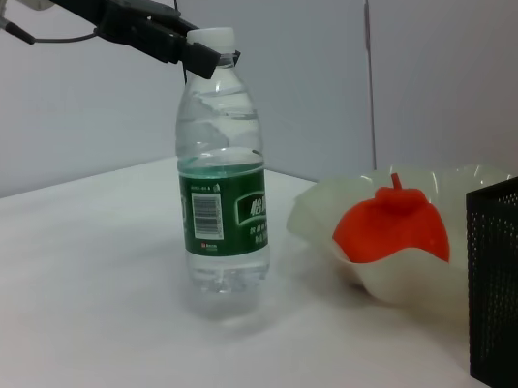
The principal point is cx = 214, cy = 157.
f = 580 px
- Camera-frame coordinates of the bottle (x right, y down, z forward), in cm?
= (0.3, -1.9, 39.4)
